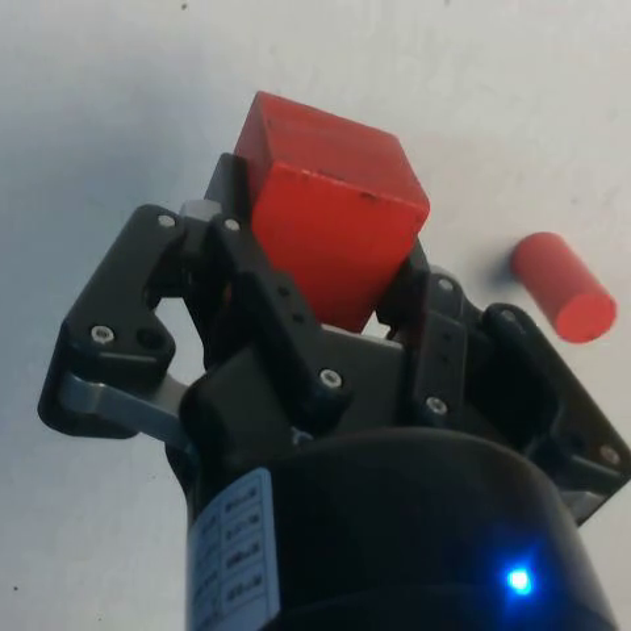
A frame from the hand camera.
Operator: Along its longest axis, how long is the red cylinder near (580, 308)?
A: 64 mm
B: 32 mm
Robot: A
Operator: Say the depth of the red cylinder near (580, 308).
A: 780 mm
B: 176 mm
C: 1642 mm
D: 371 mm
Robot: D
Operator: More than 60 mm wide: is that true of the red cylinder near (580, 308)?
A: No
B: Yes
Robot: A
